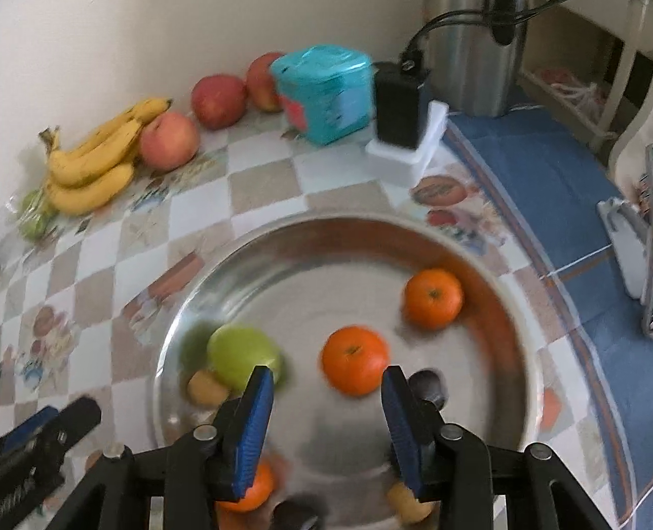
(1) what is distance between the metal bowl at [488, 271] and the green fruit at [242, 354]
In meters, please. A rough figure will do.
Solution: 0.16 meters
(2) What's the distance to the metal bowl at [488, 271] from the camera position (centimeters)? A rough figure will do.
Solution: 17 centimeters
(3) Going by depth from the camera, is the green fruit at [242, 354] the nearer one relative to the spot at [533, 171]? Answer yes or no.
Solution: yes
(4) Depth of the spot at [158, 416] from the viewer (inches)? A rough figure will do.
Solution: 6 inches
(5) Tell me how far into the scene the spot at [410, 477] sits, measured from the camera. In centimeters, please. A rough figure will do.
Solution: 7 centimeters
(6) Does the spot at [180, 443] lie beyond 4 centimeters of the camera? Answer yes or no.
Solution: yes
